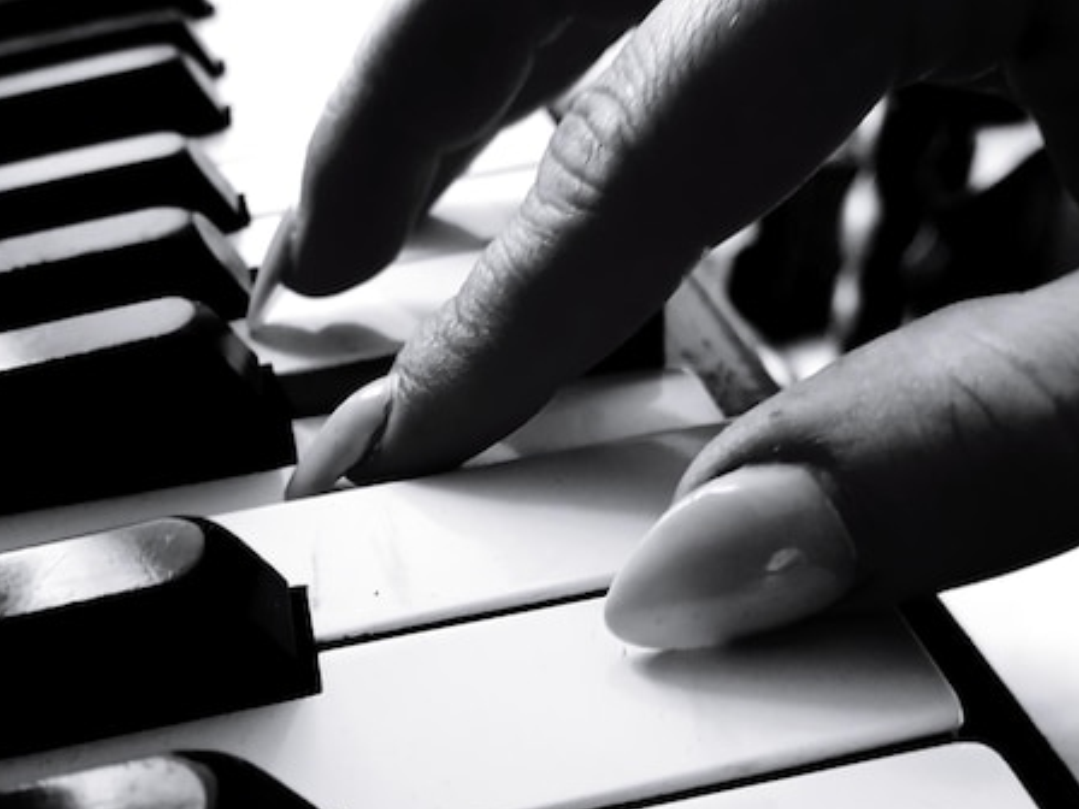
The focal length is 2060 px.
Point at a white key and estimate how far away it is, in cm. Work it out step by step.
Position in the image: (468, 538)
Edge pixels: (280, 571), (670, 494)
Apparent span = sqrt((670 - 280)^2 + (571 - 494)^2) = 398 px
Physical span ≈ 3.7 cm
Depth = focal length * physical span / apparent span = 2060 * 3.7 / 398 = 19.2 cm
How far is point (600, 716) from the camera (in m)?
0.169
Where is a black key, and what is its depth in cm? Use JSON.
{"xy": [18, 285], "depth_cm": 21.9}
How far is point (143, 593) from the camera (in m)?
0.171
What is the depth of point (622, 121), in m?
0.190
